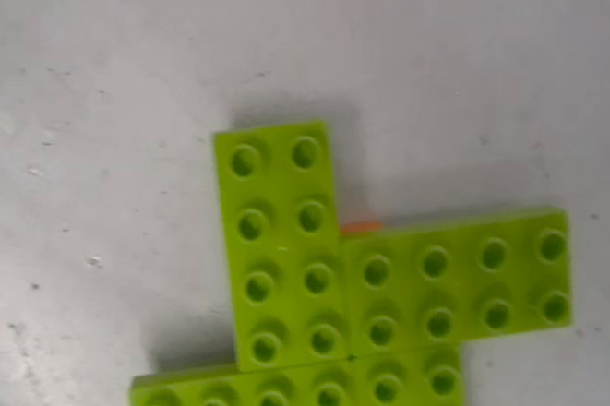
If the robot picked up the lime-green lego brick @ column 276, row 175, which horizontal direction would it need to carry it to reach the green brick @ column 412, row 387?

right

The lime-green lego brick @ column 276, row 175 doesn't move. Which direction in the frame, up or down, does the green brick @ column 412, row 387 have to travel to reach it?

up

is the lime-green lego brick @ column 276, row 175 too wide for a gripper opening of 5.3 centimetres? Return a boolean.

False

